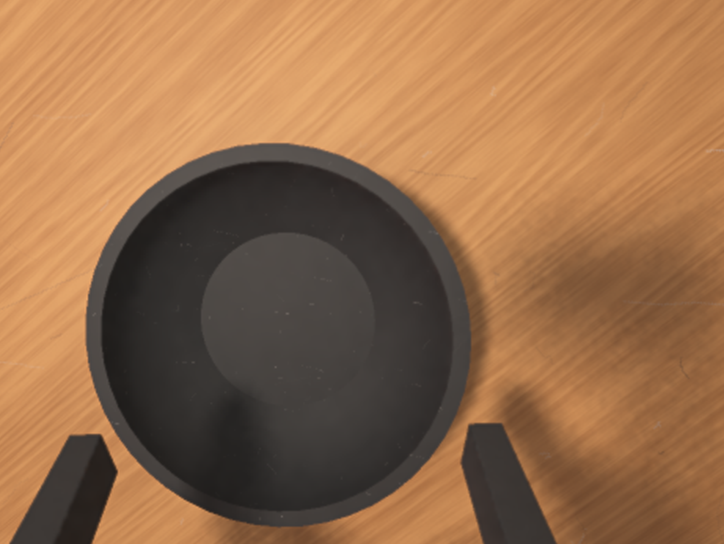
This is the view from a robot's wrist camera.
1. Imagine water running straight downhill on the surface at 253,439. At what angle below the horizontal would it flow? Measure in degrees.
41
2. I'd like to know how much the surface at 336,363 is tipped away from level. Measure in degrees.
0
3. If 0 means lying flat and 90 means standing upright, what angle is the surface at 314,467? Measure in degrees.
54
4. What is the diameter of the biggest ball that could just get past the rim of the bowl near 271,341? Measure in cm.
10.2
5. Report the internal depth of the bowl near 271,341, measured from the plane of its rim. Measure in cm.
2.8
